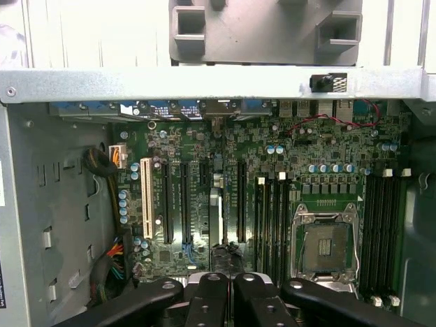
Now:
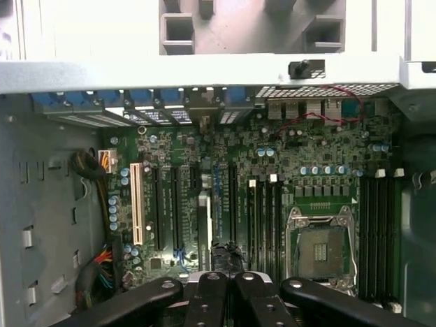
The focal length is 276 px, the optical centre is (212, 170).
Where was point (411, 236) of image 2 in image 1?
[414, 234]
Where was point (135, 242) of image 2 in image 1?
[145, 236]
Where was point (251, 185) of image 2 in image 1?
[260, 182]
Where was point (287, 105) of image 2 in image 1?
[298, 103]
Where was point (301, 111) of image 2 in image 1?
[312, 110]
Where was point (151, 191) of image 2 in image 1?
[161, 186]
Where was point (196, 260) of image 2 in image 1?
[204, 253]
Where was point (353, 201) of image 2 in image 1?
[359, 199]
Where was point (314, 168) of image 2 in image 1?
[322, 166]
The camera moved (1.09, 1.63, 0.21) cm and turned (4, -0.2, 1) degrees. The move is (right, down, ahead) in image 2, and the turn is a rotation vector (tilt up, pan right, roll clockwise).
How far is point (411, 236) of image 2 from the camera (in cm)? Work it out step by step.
In image 1: (414, 234)
Lens distortion: small
Without the rotation = (414, 234) rotated by (-4, 0.2, -1) degrees = (421, 251)
Disparity in y = 251 - 236 = 15 px
Pixels from centre = 251 - 170 = 81 px
Depth = (focal length · move down - pixels from centre · move ahead) / disparity = (276 · 1.63 - 81 · 0.21) / 15 = (449.88 - 17.01) / 15 = 432.87 / 15 = 28.9 cm
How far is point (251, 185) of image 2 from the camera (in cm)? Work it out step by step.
In image 1: (260, 182)
Lens distortion: small
Without the rotation = (260, 182) rotated by (-4, 0.2, -1) degrees = (262, 201)
Disparity in y = 201 - 185 = 16 px
Pixels from centre = 201 - 170 = 31 px
Depth = (focal length · move down - pixels from centre · move ahead) / disparity = (276 · 1.63 - 31 · 0.21) / 16 = (449.88 - 6.51) / 16 = 443.37 / 16 = 27.7 cm
